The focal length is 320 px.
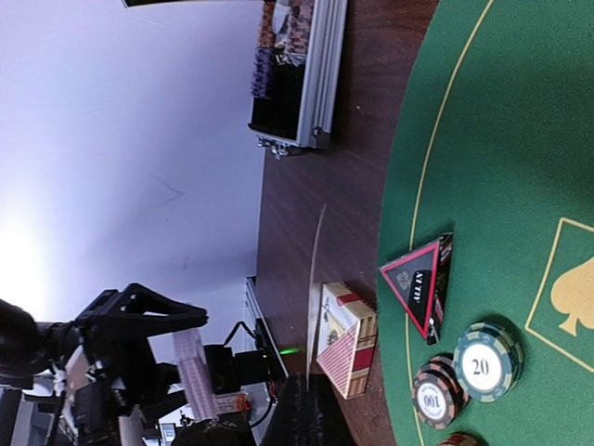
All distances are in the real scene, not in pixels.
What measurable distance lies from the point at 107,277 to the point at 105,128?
31.3cm

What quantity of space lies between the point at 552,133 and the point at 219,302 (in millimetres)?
702

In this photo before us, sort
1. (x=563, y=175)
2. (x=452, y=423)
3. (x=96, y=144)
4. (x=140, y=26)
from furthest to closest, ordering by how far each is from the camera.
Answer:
(x=96, y=144) → (x=140, y=26) → (x=452, y=423) → (x=563, y=175)

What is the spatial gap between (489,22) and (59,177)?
0.647 meters

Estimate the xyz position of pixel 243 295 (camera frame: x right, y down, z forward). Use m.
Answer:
(-0.134, 0.171, 0.708)

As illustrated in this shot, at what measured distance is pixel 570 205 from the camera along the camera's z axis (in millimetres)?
98

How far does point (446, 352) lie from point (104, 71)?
1.947ft

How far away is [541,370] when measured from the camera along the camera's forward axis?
0.106 metres

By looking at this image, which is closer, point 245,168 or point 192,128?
point 192,128

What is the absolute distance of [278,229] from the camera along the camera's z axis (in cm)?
47.5

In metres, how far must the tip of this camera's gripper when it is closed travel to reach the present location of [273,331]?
0.469

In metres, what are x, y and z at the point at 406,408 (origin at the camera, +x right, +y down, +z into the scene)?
(0.078, 0.141, 0.199)

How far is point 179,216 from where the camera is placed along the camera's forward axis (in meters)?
0.580

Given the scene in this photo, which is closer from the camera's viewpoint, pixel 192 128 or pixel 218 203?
pixel 192 128

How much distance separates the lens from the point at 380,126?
8.96 inches

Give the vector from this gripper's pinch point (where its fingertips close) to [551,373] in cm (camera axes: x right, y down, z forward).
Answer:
(11.3, 1.5, 0.8)

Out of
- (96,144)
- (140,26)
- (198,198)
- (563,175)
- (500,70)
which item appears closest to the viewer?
(563,175)

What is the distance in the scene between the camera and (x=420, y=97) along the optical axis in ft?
0.592

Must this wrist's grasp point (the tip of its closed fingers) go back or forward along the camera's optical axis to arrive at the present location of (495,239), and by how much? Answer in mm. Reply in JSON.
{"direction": "forward", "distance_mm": 45}

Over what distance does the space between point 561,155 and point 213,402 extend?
24.6 cm

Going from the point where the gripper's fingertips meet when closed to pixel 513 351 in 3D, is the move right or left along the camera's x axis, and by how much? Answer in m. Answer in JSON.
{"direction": "right", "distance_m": 0.099}

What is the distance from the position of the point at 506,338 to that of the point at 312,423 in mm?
111

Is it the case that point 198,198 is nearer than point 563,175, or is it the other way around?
point 563,175

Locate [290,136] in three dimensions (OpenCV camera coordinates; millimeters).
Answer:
(-10, -81, 294)

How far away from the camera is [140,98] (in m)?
0.462

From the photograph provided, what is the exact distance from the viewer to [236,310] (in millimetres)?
721

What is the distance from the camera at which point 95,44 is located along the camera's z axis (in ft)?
1.286
